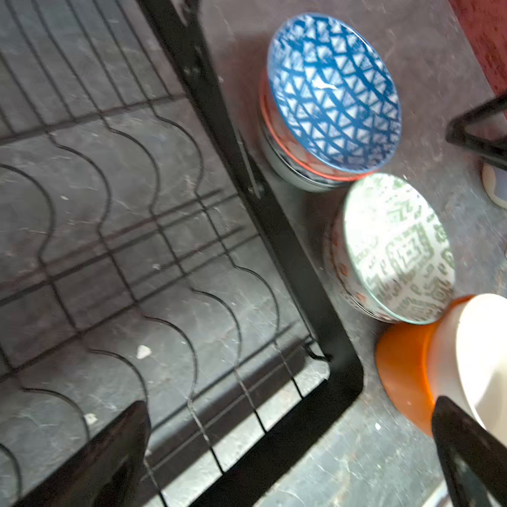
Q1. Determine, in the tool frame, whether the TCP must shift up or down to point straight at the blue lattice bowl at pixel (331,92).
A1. up

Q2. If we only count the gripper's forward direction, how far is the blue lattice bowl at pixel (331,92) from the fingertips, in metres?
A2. approx. 0.230 metres

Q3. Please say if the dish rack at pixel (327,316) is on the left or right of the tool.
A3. right

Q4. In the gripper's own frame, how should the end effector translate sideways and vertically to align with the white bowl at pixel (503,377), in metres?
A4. 0.189 metres right; 0.117 metres down

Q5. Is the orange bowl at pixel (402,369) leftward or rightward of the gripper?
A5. right

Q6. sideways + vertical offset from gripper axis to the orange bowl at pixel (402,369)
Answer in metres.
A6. 0.096 metres right; 0.103 metres down

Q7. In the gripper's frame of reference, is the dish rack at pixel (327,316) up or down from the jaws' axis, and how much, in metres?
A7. 0.048 metres down

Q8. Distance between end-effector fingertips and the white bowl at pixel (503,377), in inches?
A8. approx. 9.8 inches

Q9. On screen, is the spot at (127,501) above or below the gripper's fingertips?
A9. below

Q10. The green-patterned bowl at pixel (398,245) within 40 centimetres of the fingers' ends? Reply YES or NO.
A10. YES

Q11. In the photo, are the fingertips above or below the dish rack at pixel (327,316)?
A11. below

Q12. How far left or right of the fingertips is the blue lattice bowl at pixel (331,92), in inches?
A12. 1.6 inches right

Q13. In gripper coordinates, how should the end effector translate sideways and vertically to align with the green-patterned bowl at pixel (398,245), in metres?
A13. 0.107 metres right; 0.031 metres down

